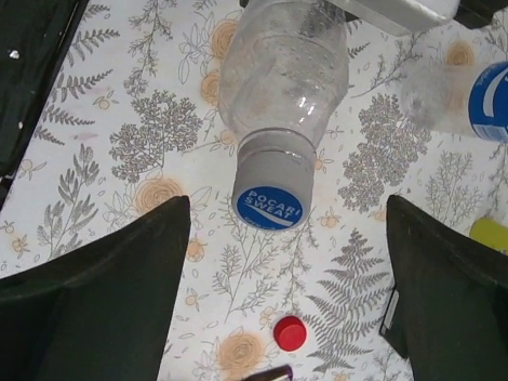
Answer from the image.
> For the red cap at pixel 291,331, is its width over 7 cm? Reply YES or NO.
NO
